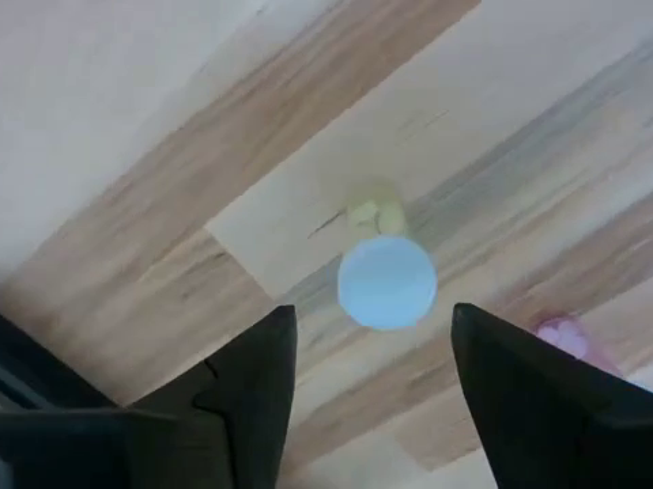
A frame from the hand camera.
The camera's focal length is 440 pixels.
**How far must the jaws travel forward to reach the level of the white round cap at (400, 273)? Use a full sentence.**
Only counting the approach direction, the white round cap at (400, 273) is forward of the fingertip plane by 0.5 inches.

